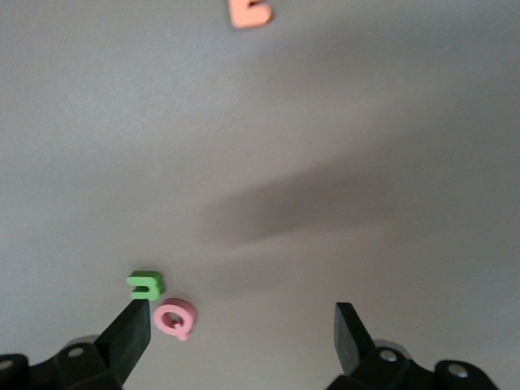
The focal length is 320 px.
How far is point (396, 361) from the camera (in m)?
0.10
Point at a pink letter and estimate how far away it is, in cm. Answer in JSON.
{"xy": [179, 328], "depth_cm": 26.4}
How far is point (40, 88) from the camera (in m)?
0.20
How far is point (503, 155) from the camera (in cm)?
19.4
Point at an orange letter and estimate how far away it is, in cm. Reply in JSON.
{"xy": [248, 14], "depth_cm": 16.9}
